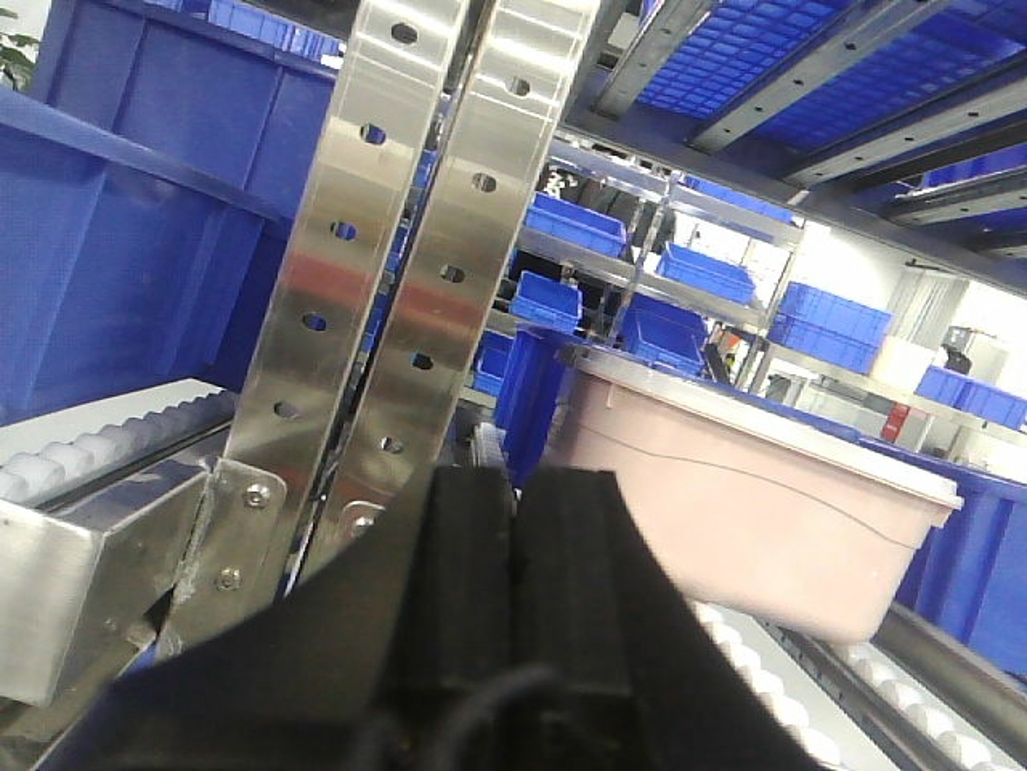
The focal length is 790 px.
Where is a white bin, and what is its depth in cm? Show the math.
Location: (772, 518)
Opposite edges: (704, 599), (775, 415)
Apparent size = √((775 - 704)² + (599 - 415)²) = 197 px
Real size ≈ 14.5 cm
Distance = focal length · real size / apparent size = 790 · 14.5 / 197 = 58.1 cm
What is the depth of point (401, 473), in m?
0.437
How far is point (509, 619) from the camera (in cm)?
8.2
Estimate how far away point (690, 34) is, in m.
0.762
